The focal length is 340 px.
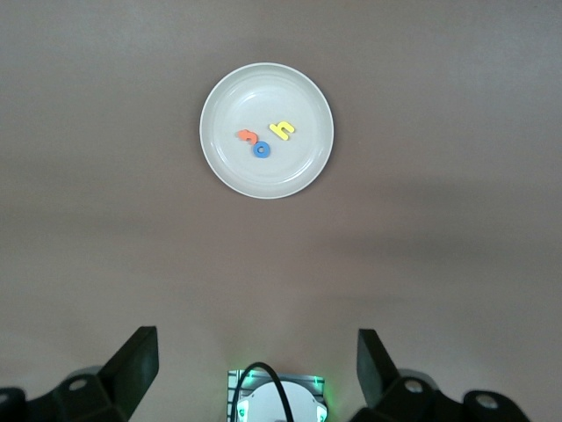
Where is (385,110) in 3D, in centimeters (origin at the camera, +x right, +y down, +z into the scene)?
(15.3, -15.4, 51.0)

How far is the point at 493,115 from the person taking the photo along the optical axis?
1.668ft

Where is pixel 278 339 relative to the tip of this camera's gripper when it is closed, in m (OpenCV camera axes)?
(0.002, 0.185, 0.489)

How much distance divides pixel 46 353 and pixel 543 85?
3.278 ft

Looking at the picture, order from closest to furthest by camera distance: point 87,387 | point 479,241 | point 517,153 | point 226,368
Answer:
point 87,387
point 517,153
point 479,241
point 226,368

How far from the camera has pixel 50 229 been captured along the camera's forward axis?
0.592 m

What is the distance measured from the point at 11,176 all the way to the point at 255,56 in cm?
44.9

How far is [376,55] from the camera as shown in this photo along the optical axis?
0.486 meters

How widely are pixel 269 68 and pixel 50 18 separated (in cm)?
32.1

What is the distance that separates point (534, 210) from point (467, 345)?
279mm

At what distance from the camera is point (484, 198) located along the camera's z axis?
1.807 feet

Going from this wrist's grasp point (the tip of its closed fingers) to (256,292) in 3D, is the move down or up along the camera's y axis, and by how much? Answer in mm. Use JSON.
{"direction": "down", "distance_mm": 86}

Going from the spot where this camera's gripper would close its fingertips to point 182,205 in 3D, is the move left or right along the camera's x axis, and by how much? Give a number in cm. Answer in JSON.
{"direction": "left", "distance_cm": 15.9}

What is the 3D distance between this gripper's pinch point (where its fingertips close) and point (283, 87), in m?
0.411

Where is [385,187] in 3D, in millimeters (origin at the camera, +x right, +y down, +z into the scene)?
(165, -40, 549)

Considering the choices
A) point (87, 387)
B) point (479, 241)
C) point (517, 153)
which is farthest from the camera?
point (479, 241)

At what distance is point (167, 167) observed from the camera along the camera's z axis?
54.8 centimetres

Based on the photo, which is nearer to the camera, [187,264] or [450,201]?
[450,201]

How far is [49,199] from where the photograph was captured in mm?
572

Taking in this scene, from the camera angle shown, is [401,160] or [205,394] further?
[205,394]

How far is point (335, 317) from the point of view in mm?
632

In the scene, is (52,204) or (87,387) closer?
(87,387)

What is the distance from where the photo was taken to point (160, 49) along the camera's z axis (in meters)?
0.491

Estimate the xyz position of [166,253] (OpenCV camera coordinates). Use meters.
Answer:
(-0.207, 0.073, 0.600)

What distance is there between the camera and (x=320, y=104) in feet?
1.609

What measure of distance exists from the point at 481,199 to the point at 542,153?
110 mm

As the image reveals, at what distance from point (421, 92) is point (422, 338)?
443mm
